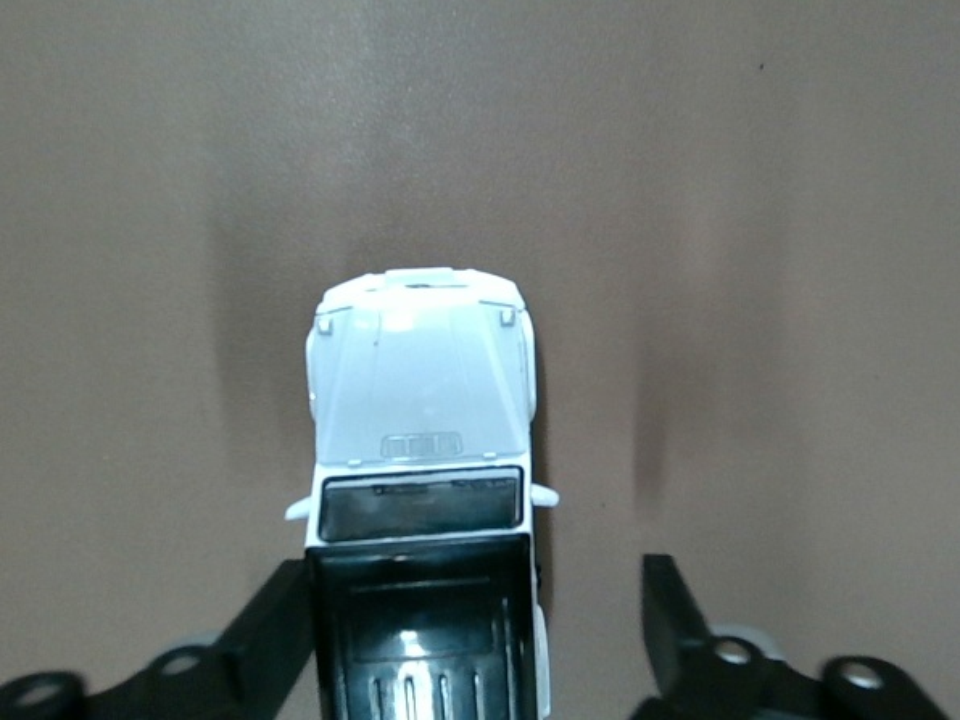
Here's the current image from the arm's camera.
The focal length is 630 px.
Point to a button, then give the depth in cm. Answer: Not in view
